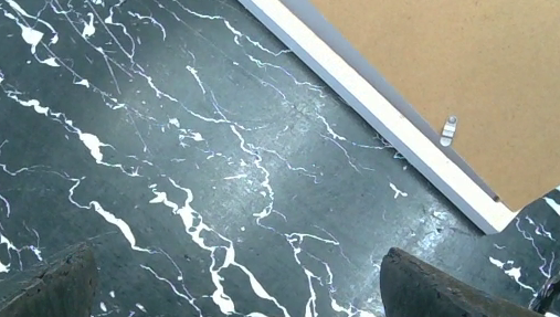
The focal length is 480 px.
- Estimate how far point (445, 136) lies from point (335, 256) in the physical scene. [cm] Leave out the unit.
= 12
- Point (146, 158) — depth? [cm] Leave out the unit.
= 37
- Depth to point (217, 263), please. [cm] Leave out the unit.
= 36
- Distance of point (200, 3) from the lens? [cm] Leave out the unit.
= 41
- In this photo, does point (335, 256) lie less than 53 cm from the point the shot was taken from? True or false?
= True
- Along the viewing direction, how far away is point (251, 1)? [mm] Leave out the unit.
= 397
